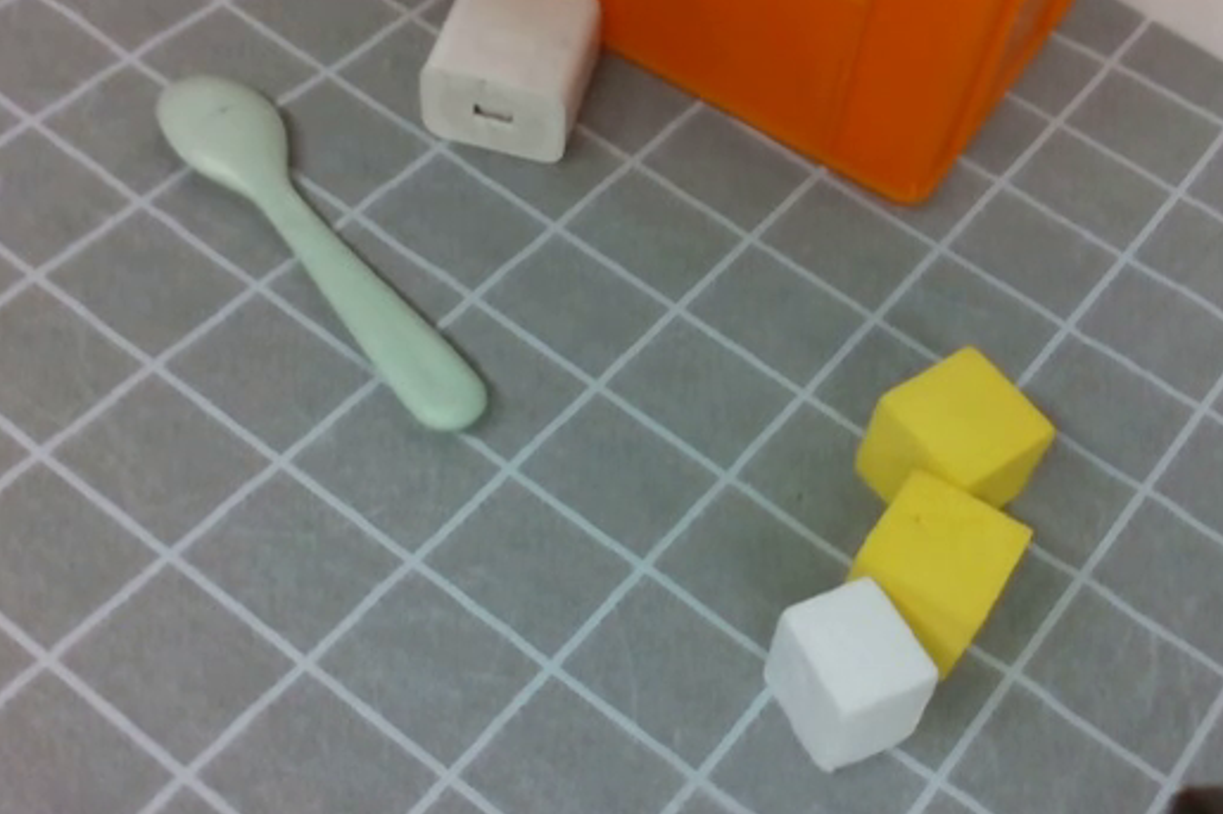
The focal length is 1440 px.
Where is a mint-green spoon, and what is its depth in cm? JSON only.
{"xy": [222, 126], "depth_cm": 46.4}
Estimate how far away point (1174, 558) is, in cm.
42.8
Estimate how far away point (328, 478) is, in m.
0.407
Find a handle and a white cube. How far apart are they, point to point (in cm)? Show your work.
Handle: pixel (428, 376), depth ≈ 42.4 cm
White cube: pixel (507, 67), depth ≈ 46.2 cm
Difference in the image plane ≈ 10.4 cm
Depth difference = 46.2 − 42.4 = 3.8 cm
Distance = √(difference in the image plane² + depth difference²) = √(10.4² + 3.8²) = 11.1 cm
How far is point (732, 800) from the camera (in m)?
0.371
